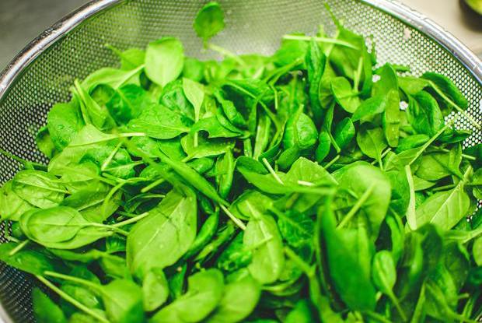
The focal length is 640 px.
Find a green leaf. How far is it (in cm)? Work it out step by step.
Position in the image: (349, 262)
Endpoints: (330, 208), (365, 310)
Size in the image = √((365 - 330)² + (310 - 208)²) = 108 px
True size ≈ 6.4 cm
Distance = focal length × true size / size in the image = 640 × 6.4 / 108 = 37.9 cm
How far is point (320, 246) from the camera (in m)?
0.388
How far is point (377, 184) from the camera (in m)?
0.410
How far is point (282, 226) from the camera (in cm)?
42.1
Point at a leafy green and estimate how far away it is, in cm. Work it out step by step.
Position in the image: (164, 60)
Endpoints: (158, 83), (171, 37)
Size in the image = √((171 - 158)² + (83 - 37)²) = 48 px
True size ≈ 3.9 cm
Distance = focal length × true size / size in the image = 640 × 3.9 / 48 = 52.0 cm
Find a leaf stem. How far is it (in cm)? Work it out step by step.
Position in the image: (320, 40)
Endpoints: (283, 36), (358, 48)
Size in the image = √((358 - 283)² + (48 - 36)²) = 76 px
True size ≈ 5.9 cm
Distance = focal length × true size / size in the image = 640 × 5.9 / 76 = 49.7 cm
